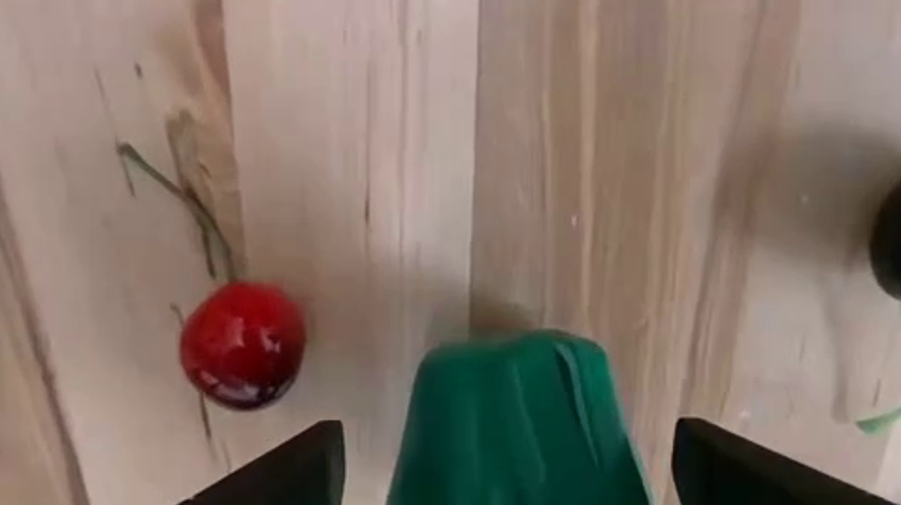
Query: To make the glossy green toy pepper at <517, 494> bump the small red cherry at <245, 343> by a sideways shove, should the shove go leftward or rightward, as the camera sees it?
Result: leftward
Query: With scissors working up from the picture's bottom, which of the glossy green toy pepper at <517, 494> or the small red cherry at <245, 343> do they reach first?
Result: the glossy green toy pepper
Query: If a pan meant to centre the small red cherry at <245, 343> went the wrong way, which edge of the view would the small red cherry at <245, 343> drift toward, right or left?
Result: left
